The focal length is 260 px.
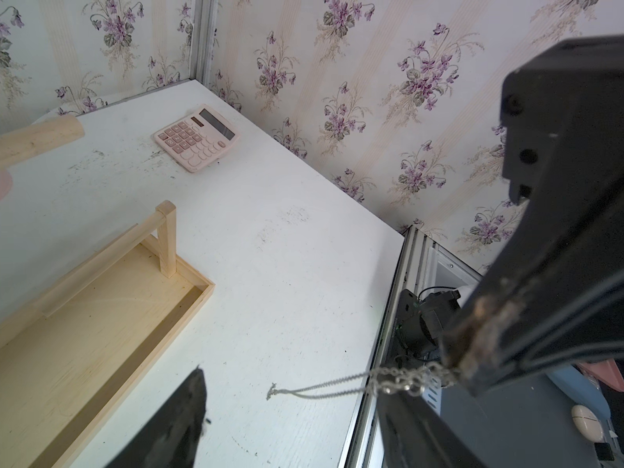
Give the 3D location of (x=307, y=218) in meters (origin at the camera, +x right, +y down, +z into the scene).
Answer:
(-0.012, -0.033, 0.597)

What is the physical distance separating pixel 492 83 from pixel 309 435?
65.5cm

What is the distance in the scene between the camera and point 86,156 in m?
0.446

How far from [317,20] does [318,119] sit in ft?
0.650

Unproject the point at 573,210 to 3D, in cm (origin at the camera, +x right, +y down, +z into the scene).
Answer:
(6.1, -0.5, 6.6)

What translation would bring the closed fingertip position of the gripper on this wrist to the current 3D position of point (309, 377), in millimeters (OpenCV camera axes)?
(0, 160, 317)

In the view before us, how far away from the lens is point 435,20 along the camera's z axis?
0.501 m

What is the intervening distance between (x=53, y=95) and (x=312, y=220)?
549mm

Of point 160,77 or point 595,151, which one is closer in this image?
point 595,151

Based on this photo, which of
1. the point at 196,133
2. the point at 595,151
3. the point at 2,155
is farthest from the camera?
the point at 196,133

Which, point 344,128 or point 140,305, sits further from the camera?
point 344,128

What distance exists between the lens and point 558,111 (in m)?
0.093

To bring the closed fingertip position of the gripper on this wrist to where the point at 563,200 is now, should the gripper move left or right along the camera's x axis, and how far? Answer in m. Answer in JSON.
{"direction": "right", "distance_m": 0.067}

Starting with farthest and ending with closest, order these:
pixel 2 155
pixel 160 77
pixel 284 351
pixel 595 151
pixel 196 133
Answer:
pixel 160 77
pixel 196 133
pixel 284 351
pixel 2 155
pixel 595 151

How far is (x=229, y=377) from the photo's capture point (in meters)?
0.364

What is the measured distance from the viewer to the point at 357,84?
2.012 feet

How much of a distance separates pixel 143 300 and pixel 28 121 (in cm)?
40.0

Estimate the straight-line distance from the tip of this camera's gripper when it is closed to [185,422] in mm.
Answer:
38

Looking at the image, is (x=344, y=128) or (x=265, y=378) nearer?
(x=265, y=378)

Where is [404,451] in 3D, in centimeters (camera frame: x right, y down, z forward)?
(2.7, 6.0, 8.0)

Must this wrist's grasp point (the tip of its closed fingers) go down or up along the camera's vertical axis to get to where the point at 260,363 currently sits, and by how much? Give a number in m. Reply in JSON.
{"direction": "down", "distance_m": 0.132}

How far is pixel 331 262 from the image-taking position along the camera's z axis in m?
0.557

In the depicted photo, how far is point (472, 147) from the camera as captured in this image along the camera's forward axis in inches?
23.33

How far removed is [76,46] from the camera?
451mm

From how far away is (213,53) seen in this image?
27.69 inches

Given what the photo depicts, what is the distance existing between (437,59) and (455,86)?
0.061 meters

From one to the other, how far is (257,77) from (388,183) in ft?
1.441
